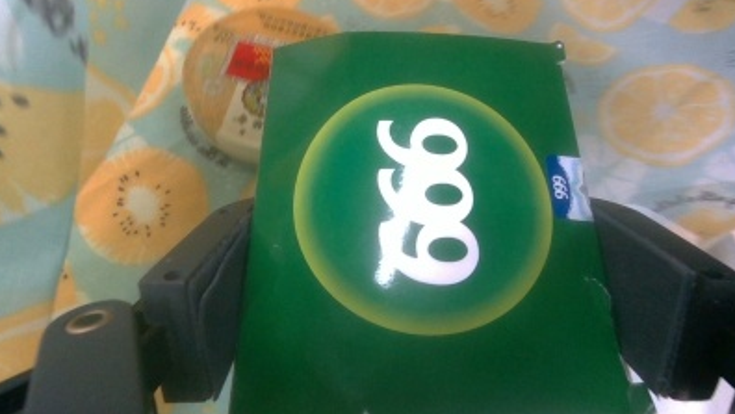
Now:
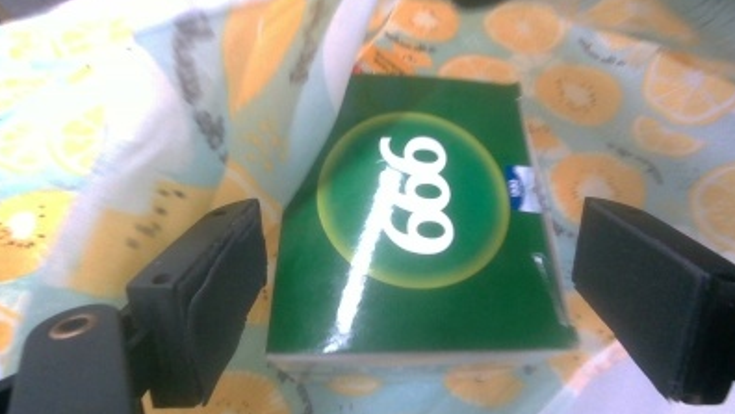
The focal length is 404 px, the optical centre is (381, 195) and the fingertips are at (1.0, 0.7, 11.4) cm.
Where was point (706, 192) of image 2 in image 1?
[614, 100]
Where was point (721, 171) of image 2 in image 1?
[629, 78]
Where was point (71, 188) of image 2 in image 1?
out of view
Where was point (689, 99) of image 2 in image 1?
[605, 3]
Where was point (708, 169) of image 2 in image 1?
[618, 77]
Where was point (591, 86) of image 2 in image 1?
out of view
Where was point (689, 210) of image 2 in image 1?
[598, 119]
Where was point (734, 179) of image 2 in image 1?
[641, 85]
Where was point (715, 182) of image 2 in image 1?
[623, 90]
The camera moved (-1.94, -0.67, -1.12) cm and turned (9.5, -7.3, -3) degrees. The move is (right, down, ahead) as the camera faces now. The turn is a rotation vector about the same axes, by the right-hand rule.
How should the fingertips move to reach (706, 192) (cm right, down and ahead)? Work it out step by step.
Same point in image 1: (614, 100)
Lens distortion: small
Corrected for the turn = (614, 100) rotated by (-9.5, 7.3, 3) degrees = (685, 178)
Shift in x = 685 - 706 = -21 px
Pixels from centre = 685 - 381 = 304 px
Depth = (focal length * move right - pixels from centre * move ahead) / shift = (404 * (-1.94) - 304 * (-1.12)) / (-21) = (-783.76 - (-340.48)) / (-21) = -443.28 / (-21) = 21.1 cm
Right of the camera ~ 17.2 cm
Down from the camera ~ -0.2 cm
Offset = (right, down, depth) - fingertips = (17.2, -0.2, 21.1) - (1.0, 0.7, 11.4) = (16.2, -0.9, 9.7) cm
Between the fingers? no
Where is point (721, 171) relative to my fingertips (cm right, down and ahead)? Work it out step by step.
Same point in image 1: (629, 78)
Lens distortion: small
Corrected for the turn = (629, 78) rotated by (-9.5, 7.3, 3) degrees = (701, 156)
Shift in x = 701 - 721 = -20 px
Pixels from centre = 701 - 381 = 320 px
Depth = (focal length * move right - pixels from centre * move ahead) / shift = (404 * (-1.94) - 320 * (-1.12)) / (-20) = (-783.76 - (-358.4)) / (-20) = -425.36 / (-20) = 21.3 cm
Right of the camera ~ 18.1 cm
Down from the camera ~ -1.3 cm
Offset = (right, down, depth) - fingertips = (18.1, -1.3, 21.3) - (1.0, 0.7, 11.4) = (17.1, -2.0, 9.9) cm
Between the fingers? no
